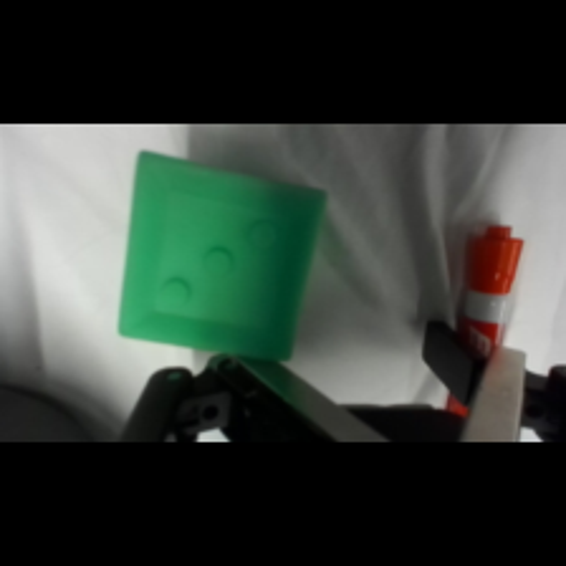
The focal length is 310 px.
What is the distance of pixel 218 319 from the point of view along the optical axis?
0.342 ft

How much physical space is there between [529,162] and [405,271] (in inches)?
2.81

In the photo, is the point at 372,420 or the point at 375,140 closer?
the point at 372,420

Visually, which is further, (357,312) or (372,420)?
(357,312)

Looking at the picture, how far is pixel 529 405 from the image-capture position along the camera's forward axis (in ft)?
0.329

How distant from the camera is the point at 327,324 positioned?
0.153m

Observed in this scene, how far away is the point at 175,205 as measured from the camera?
0.317ft

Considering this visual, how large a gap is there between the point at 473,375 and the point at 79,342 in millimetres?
176

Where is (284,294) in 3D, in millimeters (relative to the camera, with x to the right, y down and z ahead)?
(0, 3, 104)

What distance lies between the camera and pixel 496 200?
14.0cm

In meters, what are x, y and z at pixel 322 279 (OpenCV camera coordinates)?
(0.018, -0.004, 0.148)

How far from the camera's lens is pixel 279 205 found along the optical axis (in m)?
0.098

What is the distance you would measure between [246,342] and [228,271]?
2.6cm

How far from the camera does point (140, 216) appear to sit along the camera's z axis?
0.097 m

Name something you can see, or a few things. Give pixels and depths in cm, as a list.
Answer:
- green block (221, 264): 10.1 cm

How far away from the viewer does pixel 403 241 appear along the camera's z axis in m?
0.143

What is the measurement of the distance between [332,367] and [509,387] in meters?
0.083

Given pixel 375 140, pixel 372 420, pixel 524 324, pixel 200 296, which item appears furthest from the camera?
pixel 524 324
